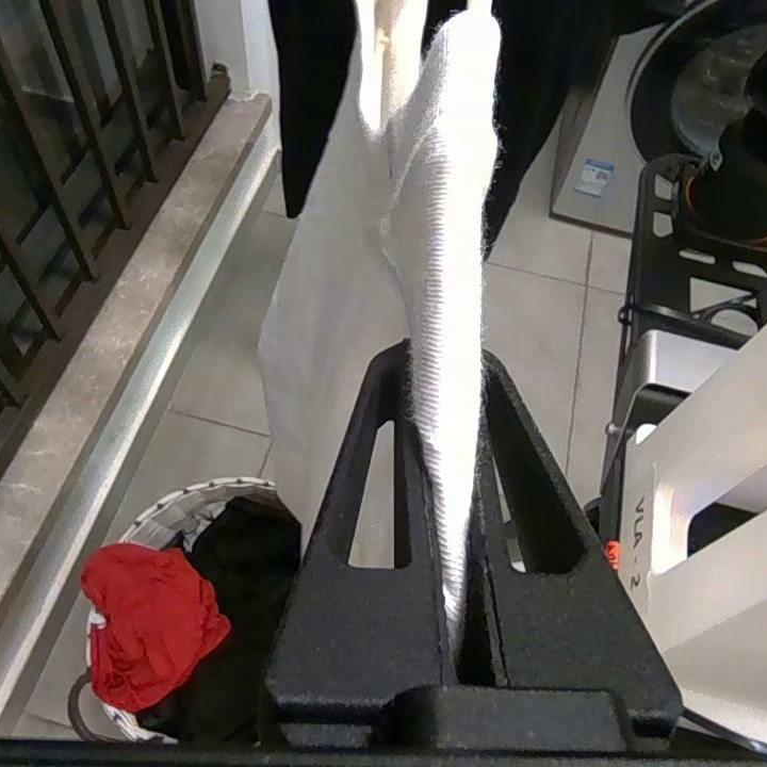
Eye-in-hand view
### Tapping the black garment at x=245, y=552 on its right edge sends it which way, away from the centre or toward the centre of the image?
Away from the centre.

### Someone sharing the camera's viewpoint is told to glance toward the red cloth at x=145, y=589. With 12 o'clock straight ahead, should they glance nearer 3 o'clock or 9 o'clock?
9 o'clock.

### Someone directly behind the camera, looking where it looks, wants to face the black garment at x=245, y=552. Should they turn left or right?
Left.

